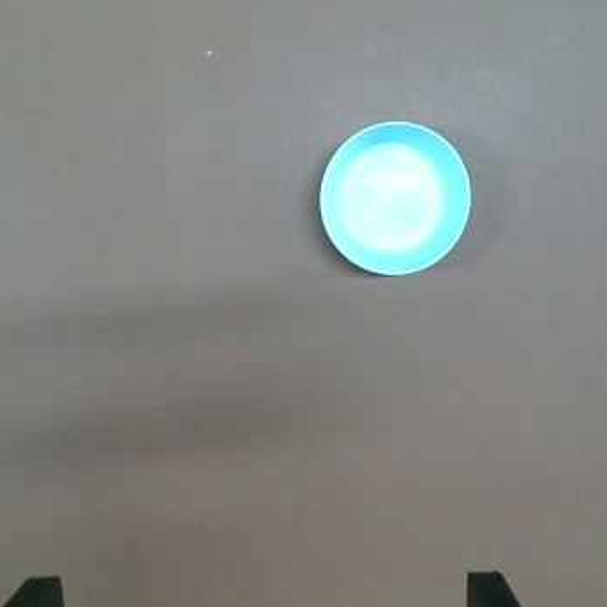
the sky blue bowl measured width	122 millimetres
